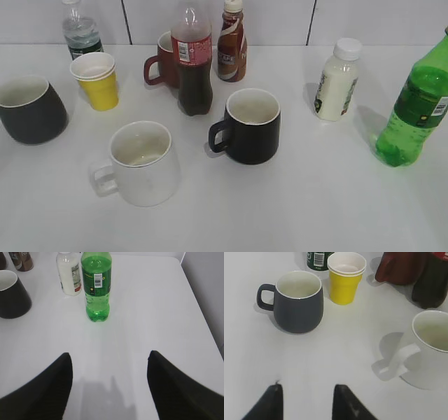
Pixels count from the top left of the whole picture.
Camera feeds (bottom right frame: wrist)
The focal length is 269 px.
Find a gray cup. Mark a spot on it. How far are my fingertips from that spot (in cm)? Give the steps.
Where the fingertips would meet: at (307, 412), depth ≈ 12.0 cm
Gray cup: at (299, 302), depth ≈ 42.4 cm
Ahead = object depth - fingertip depth = 42.4 - 12.0 = 30.4 cm
Right of the fingertips ≈ -0.6 cm
Down from the fingertips ≈ -8.3 cm
Distance = √(ahead² + right² + down²) = √(30.4² + (-0.6)² + (-8.3)²) = 31.5 cm
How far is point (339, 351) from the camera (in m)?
0.458
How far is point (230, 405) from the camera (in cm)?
38.4
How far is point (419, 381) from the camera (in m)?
0.403
